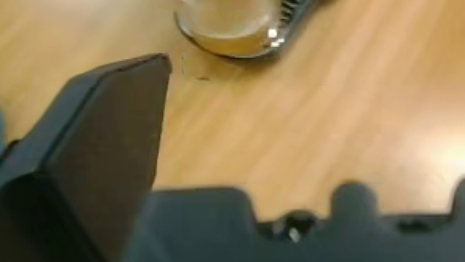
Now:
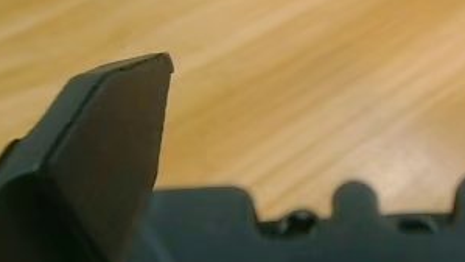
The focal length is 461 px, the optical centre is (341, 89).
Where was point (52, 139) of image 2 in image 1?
on the gripper
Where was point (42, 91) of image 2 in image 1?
out of view
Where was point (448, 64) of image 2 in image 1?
out of view
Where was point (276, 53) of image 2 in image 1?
hidden
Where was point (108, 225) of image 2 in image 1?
on the gripper
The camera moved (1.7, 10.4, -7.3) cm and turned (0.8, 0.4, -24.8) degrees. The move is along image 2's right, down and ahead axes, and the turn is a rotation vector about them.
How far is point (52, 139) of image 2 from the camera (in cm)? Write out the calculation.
In image 1: it moves with the camera, so can't triangulate
Depth by eye ≈ 7.7 cm
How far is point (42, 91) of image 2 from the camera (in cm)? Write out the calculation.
In image 1: out of view, so can't triangulate
Depth by eye ≈ 31.9 cm
